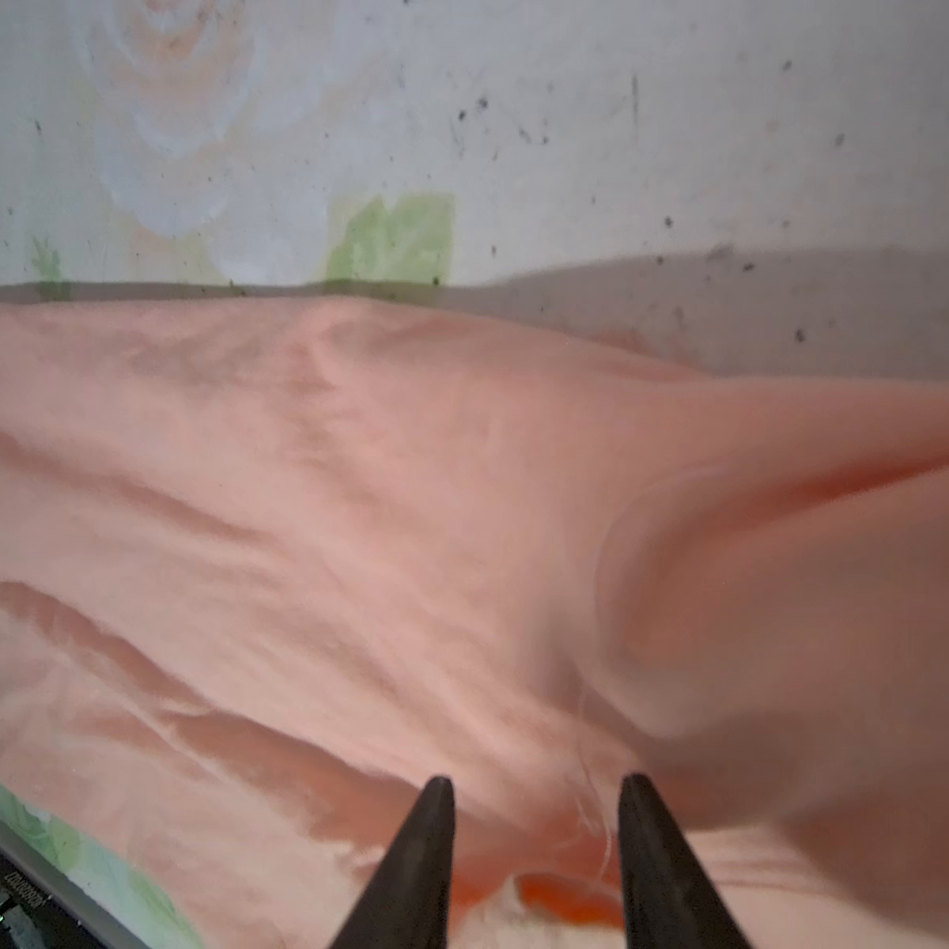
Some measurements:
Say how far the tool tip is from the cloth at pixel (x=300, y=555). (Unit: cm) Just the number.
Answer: 7.9
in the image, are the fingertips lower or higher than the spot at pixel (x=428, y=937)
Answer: higher
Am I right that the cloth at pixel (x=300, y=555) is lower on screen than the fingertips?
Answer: no
